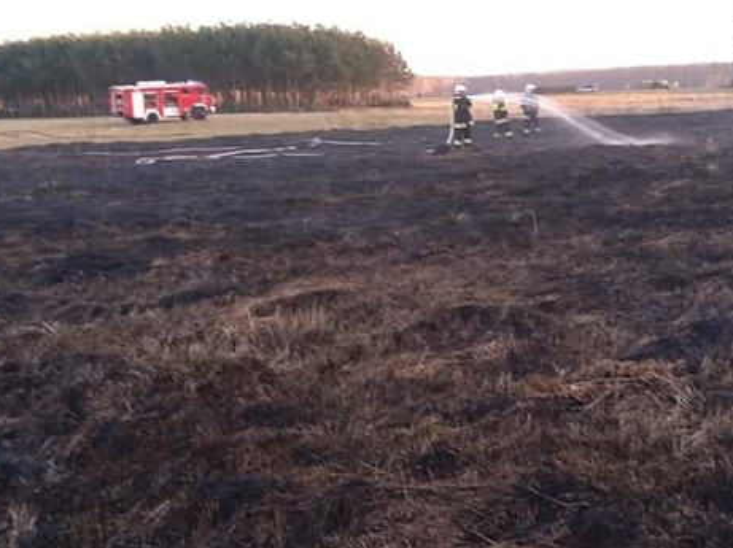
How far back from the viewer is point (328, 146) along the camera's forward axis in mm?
25017

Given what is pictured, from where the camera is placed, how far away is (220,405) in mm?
4636

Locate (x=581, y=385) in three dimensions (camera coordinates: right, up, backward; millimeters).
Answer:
(1106, -572, -4583)

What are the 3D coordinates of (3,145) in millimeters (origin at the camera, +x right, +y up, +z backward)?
(-12499, 4461, -31442)

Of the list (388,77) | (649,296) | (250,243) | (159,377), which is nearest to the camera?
(159,377)

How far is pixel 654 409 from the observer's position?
166 inches

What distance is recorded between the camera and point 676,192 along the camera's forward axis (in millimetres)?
11232

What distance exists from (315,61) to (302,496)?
185 feet

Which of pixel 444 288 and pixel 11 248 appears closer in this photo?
pixel 444 288

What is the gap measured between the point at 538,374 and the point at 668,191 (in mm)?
7437

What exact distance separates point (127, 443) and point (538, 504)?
1972mm

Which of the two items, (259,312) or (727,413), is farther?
(259,312)

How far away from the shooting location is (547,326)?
18.6 ft

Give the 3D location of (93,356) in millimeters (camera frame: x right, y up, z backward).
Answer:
(-1692, -511, -5650)

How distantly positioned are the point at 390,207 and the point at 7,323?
5818 mm

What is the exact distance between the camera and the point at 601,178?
42.8 feet

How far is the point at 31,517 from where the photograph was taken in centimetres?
366

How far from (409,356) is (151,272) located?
3666 mm

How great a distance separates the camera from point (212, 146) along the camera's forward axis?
86.8 ft

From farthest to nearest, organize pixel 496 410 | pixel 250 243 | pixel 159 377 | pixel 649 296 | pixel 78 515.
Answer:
pixel 250 243, pixel 649 296, pixel 159 377, pixel 496 410, pixel 78 515

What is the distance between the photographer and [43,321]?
670 cm

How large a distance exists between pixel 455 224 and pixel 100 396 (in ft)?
18.2

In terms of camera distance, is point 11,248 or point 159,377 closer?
point 159,377
